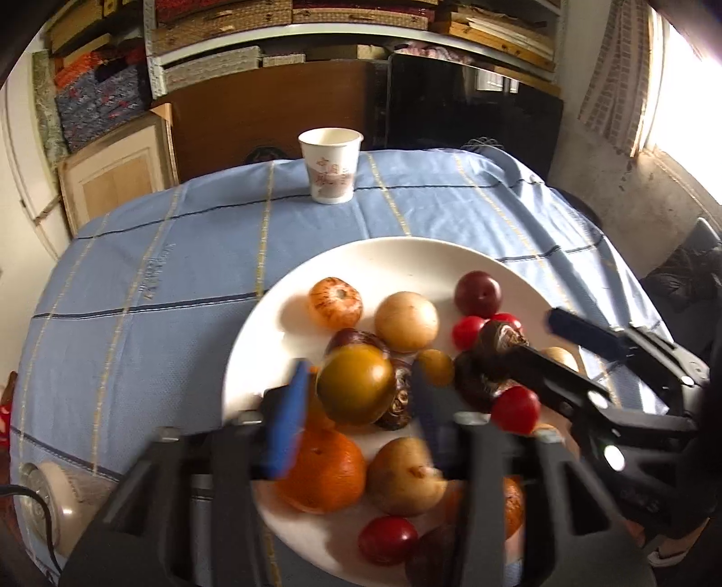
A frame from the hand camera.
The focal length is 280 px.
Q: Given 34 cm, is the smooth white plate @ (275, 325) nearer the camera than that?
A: Yes.
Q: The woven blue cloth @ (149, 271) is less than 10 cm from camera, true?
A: No.
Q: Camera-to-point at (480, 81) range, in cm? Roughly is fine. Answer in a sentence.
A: The camera is 170 cm from the point at (480, 81).
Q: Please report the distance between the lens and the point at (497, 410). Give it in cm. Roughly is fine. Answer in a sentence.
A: That's 14 cm.
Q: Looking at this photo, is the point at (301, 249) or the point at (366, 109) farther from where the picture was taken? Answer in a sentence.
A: The point at (366, 109), it's more distant.
